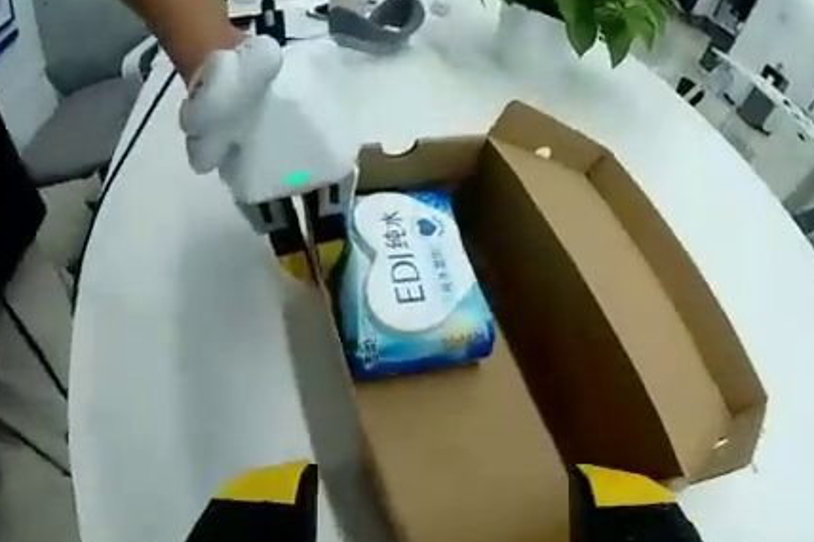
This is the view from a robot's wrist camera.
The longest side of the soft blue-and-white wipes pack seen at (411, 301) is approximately 130 millimeters.
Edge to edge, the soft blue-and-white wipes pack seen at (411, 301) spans 89 millimeters.
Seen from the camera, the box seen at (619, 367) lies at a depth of 220 millimeters.
